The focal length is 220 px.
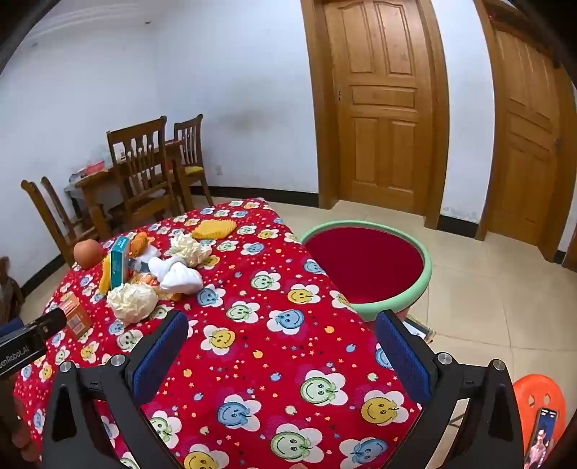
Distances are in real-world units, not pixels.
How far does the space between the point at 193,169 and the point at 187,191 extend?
0.841 feet

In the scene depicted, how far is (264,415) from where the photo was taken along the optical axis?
0.455 feet

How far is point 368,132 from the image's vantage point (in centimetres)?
149.9

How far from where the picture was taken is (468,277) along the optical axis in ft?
3.039

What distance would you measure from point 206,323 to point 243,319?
0.043m

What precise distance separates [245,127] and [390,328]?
204.3 centimetres

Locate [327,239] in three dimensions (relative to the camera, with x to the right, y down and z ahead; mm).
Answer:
(92, -16, 455)

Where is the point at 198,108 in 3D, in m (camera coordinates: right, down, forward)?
(-0.887, -1.436, 1.865)

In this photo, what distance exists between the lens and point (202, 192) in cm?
240.8

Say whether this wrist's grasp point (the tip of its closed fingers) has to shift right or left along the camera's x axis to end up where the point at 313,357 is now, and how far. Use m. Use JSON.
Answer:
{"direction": "right", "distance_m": 0.026}

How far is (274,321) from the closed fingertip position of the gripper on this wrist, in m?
0.100

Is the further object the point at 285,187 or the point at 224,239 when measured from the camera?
the point at 285,187

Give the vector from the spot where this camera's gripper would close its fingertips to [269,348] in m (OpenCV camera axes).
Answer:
(-0.015, 0.060, 0.067)

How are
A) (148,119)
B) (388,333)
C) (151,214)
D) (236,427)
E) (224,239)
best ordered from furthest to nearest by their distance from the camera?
1. (148,119)
2. (151,214)
3. (224,239)
4. (236,427)
5. (388,333)

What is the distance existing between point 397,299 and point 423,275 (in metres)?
0.063

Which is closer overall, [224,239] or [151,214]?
[224,239]

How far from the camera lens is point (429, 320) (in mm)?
772

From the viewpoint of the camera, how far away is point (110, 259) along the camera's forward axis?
0.759 ft

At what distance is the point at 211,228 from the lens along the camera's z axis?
0.404 meters

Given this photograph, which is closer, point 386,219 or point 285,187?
point 386,219

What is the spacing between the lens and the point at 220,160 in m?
2.105

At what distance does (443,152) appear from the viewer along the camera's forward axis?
108.8 centimetres

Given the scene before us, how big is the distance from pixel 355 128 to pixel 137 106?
94.77 inches

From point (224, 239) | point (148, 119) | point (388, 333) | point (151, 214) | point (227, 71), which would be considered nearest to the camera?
point (388, 333)

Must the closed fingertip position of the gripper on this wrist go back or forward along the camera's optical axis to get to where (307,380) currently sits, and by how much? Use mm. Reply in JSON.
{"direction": "forward", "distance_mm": 35}

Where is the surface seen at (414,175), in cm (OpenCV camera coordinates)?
(103.1, -56.2, 146.5)

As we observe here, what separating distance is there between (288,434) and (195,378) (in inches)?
3.89
